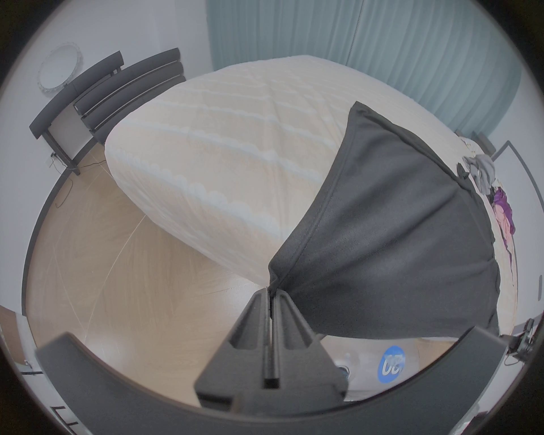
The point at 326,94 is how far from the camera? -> It's about 28.1 cm away.
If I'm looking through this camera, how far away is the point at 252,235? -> That's 14.6 cm.
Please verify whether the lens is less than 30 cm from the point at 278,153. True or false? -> true
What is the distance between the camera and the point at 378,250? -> Looks like 12.6 cm.
